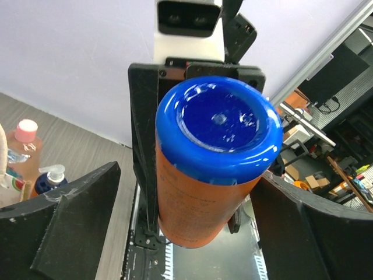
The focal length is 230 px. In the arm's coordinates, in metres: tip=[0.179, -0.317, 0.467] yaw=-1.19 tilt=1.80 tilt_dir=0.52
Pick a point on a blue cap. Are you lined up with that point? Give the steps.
Blue cap: at (218, 125)
Spot straight below the gripper: (161, 193)
Gap right in the picture ~ -0.013 m (as if seen from straight overhead; perspective puts the point's pixel right of the landing spot)
Gap up in the picture ~ -0.033 m (as if seen from straight overhead; perspective puts the point's pixel above the landing spot)
Picture right, in the arm's axes = (cos(yaw), sin(yaw)) = (cos(-1.19), sin(-1.19)) = (0.372, -0.928)
Picture up, in the arm's axes = (-sin(yaw), cos(yaw)) = (0.928, 0.372)
Move = gap right * picture right + gap up * picture up = -0.013 * (0.372, -0.928) + (-0.033) * (0.928, 0.372) = (-0.035, 0.000) m
Goal = tip + move = (0.179, -0.317) + (-0.035, 0.000) = (0.144, -0.317) m
Distance to move = sqrt((-0.035)**2 + 0.000**2) = 0.035 m
Lined up (within 0.02 m)? 0.035 >= 0.02, so no
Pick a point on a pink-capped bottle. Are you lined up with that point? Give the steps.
Pink-capped bottle: at (26, 133)
Spot straight below the gripper: (161, 193)
Gap right in the picture ~ -0.177 m
Gap up in the picture ~ 0.223 m
Picture right, in the arm's axes = (cos(yaw), sin(yaw)) = (cos(-1.19), sin(-1.19)) = (0.372, -0.928)
Picture up, in the arm's axes = (-sin(yaw), cos(yaw)) = (0.928, 0.372)
Move = gap right * picture right + gap up * picture up = -0.177 * (0.372, -0.928) + 0.223 * (0.928, 0.372) = (0.141, 0.247) m
Goal = tip + move = (0.179, -0.317) + (0.141, 0.247) = (0.320, -0.070) m
Distance to move = sqrt(0.141**2 + 0.247**2) = 0.284 m
Lined up (within 0.02 m)? 0.284 >= 0.02, so no
